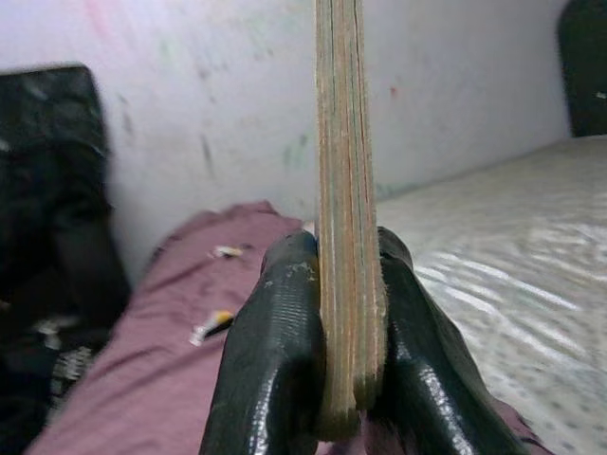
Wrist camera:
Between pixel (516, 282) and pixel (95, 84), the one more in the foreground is pixel (516, 282).
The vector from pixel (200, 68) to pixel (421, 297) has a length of 55.7 inches.
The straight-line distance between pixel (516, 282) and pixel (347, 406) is 22.3 inches.
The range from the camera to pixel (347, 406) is 2.4 inches.
